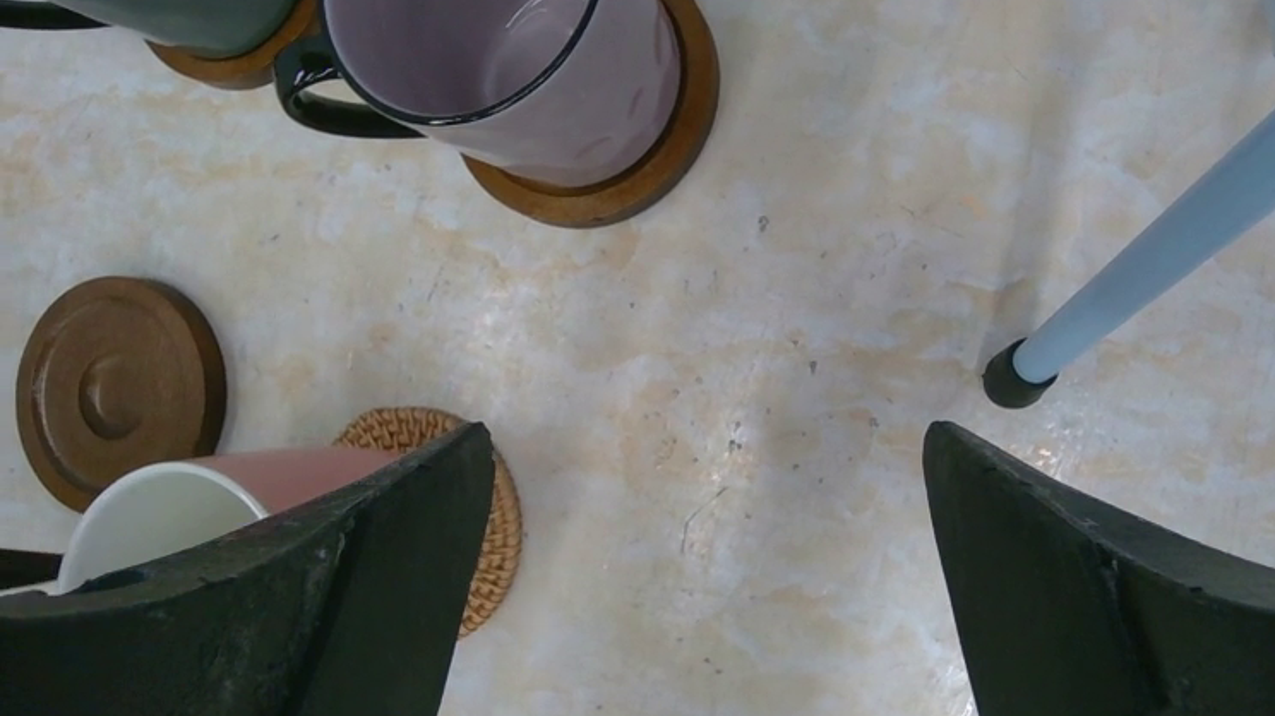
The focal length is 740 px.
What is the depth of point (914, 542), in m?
0.261
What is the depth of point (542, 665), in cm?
29.1
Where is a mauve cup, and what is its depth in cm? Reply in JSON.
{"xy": [497, 38], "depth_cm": 28.2}
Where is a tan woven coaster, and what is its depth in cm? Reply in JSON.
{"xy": [391, 429], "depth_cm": 30.5}
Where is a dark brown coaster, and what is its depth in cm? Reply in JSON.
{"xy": [124, 374], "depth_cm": 33.5}
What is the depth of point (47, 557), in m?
0.247
